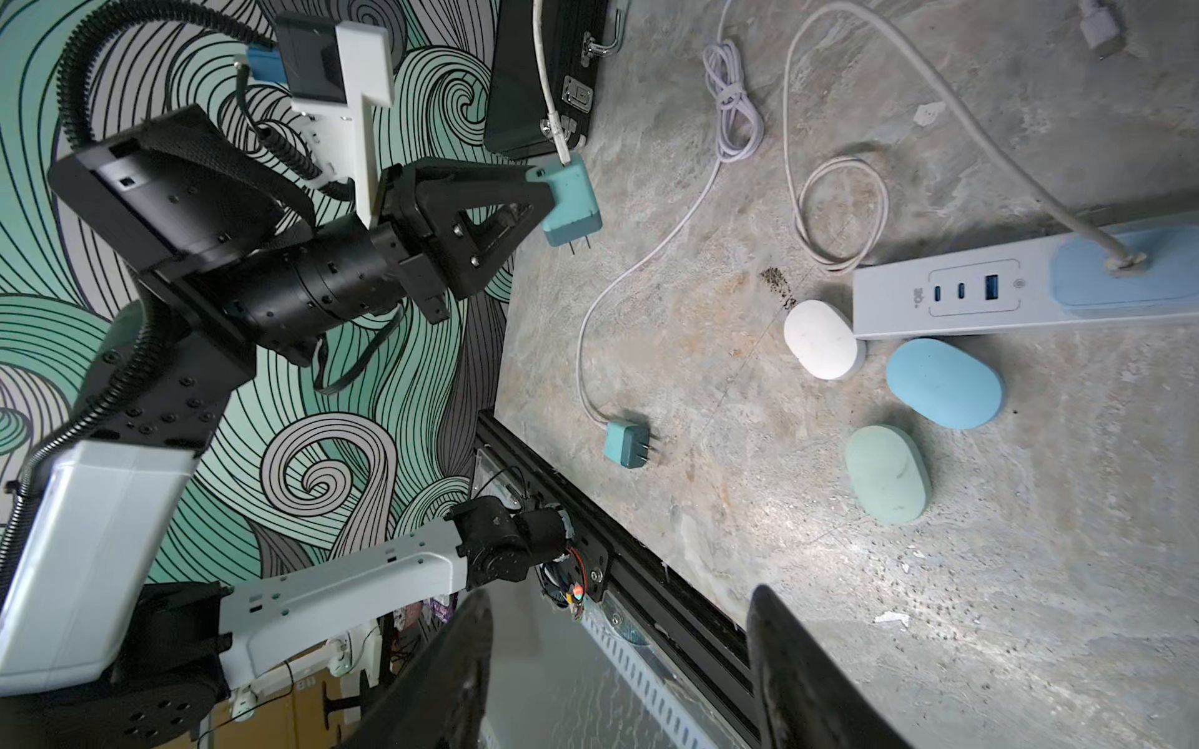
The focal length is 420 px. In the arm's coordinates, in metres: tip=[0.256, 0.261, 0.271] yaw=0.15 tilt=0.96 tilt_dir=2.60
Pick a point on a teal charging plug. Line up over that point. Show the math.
Teal charging plug: at (571, 200)
Going straight down, the gripper lands at: (911, 485)
Error right in the picture ≈ -0.144 m
Error up in the picture ≈ 0.169 m
Picture right, in the arm's axes = (cos(yaw), sin(yaw)) = (cos(0.15), sin(0.15)) = (0.989, 0.149)
Picture up, in the arm's axes = (-sin(yaw), cos(yaw)) = (-0.149, 0.989)
Move = error right × picture right + error up × picture up = -0.144 × (0.989, 0.149) + 0.169 × (-0.149, 0.989) = (-0.168, 0.146) m
New position = tip + move = (0.256, 0.261) + (-0.168, 0.146) = (0.088, 0.407) m
Distance to move = √((-0.168)² + 0.146²) = 0.223 m
Lined up before moving (within 0.02 m)? 0.223 ≥ 0.02, so no
